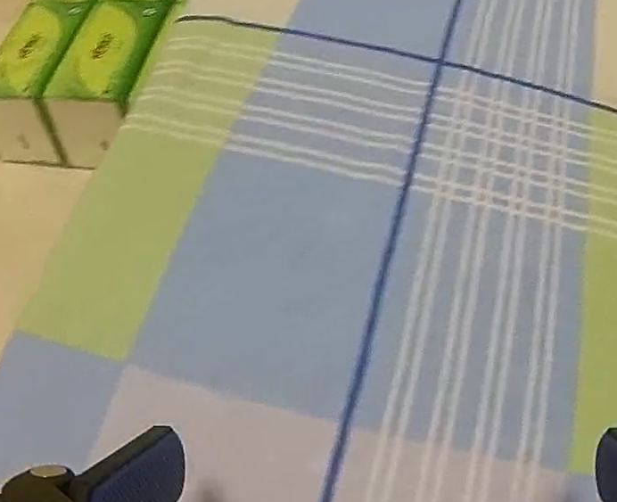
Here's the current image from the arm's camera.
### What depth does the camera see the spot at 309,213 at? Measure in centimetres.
Looks like 24.8 centimetres.

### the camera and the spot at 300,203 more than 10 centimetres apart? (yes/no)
yes

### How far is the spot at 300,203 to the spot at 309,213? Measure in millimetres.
Somewhere around 5 millimetres.

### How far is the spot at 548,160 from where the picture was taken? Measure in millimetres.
About 263 millimetres from the camera.

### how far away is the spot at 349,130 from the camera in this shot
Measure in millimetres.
It's about 270 millimetres away.

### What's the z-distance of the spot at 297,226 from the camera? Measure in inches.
It's roughly 9.6 inches from the lens.

